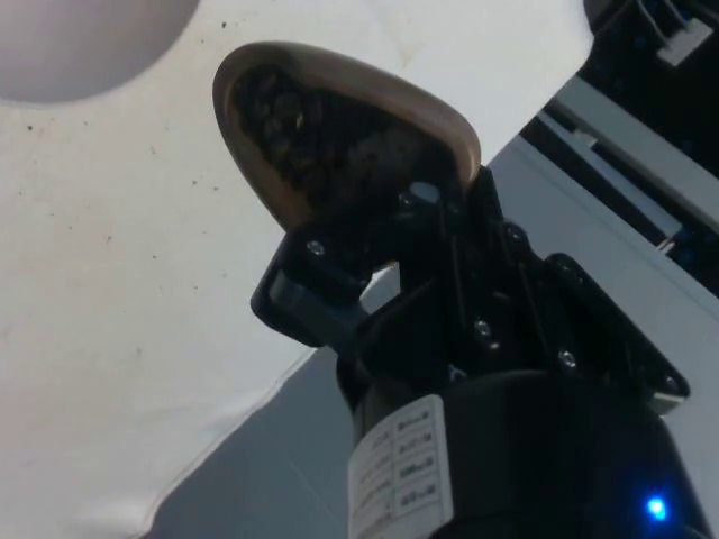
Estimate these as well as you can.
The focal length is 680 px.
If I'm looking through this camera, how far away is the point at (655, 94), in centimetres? 240.7
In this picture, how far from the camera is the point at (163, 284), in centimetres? 52.0
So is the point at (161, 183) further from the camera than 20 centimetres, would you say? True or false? true
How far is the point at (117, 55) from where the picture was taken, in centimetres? 30.1
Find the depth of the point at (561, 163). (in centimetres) 138.3
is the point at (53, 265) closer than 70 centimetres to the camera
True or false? true
